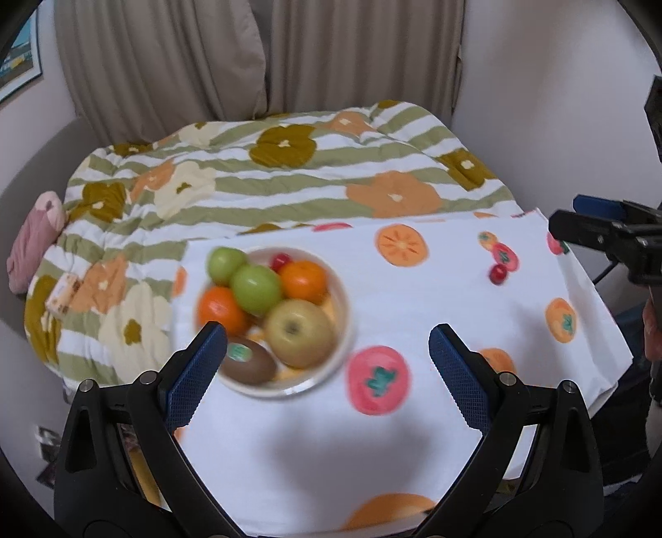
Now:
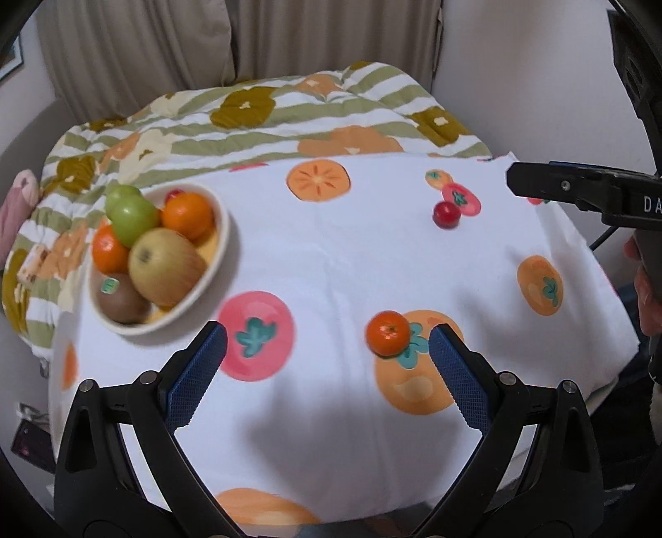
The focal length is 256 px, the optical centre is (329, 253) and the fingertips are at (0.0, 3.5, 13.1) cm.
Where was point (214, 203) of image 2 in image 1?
[330, 272]
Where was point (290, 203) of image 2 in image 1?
[384, 268]
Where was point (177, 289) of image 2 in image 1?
[319, 354]
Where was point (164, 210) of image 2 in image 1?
[279, 276]
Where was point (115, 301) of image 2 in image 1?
[249, 368]
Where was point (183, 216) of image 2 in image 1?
[309, 286]
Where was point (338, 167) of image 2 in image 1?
[414, 232]
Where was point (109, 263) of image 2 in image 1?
[226, 327]
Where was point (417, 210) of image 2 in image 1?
[477, 271]
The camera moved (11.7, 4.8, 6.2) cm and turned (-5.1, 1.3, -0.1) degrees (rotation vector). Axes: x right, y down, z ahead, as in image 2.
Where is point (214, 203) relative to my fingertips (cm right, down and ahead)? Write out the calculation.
Match in image 1: (330, 272)
Lens distortion: too large to triangulate
Depth by eye ≈ 25.6 cm
Right of the camera ≈ -12.5 cm
Down from the camera ≈ -5.4 cm
From the fingertips = (right, down, depth) - fingertips = (-12.5, -5.4, 25.6) - (0.0, 3.5, 13.1) = (-12.5, -8.9, 12.5) cm
Between the fingers? no
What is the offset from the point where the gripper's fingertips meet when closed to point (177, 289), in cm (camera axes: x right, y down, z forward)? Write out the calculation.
Match in image 1: (319, 354)
Lens distortion: too large to triangulate
Depth by eye ≈ 18.9 cm
Right of the camera ≈ -13.0 cm
Down from the camera ≈ 3.1 cm
From the fingertips = (right, down, depth) - fingertips = (-13.0, 3.1, 18.9) - (0.0, 3.5, 13.1) = (-13.0, -0.4, 5.8) cm
Between the fingers? no
